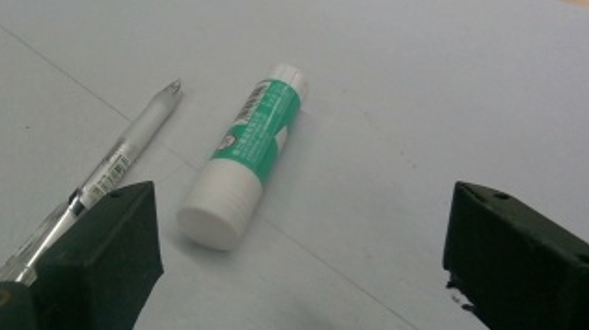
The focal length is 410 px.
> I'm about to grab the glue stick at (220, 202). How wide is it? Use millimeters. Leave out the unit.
23
